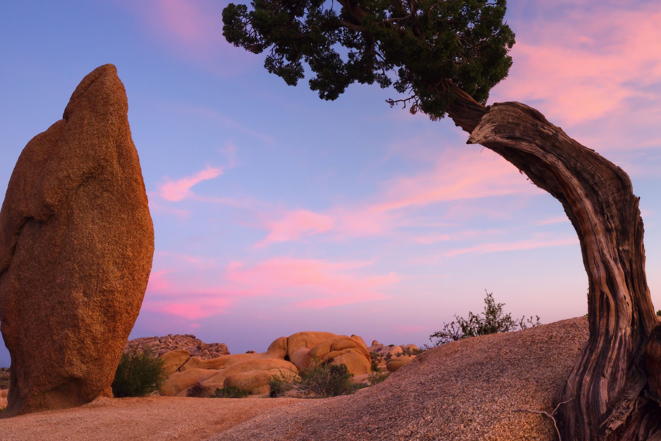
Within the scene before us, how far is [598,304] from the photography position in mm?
7018

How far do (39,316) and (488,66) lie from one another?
10601 mm

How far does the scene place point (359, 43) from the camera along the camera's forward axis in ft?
34.2

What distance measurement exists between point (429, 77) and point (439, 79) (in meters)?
0.15

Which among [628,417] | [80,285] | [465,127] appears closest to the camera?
[628,417]

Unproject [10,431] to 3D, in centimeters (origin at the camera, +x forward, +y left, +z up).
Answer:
(1175, 543, -355)

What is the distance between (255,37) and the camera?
1105cm

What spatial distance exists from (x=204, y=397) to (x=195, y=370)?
400 centimetres

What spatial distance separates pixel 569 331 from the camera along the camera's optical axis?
9.30 meters

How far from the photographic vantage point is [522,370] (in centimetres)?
775

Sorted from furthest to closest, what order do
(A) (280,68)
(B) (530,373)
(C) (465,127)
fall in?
1. (A) (280,68)
2. (C) (465,127)
3. (B) (530,373)

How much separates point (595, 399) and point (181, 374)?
19233mm

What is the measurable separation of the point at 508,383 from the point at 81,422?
8.42 meters

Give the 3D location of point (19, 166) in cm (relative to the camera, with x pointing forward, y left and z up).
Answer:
(1527, 714, 131)

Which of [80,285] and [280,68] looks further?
[80,285]

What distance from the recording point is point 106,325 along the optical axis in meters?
14.0

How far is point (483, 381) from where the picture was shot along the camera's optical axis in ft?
25.1

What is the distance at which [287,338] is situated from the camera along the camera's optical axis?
31166mm

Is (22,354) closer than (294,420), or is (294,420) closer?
(294,420)

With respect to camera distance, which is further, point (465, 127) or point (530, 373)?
point (465, 127)

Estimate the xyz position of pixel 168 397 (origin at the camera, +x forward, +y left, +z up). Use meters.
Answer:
(17.26, 4.12, -4.53)

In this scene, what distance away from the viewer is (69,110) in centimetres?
1557

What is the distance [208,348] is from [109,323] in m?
31.5
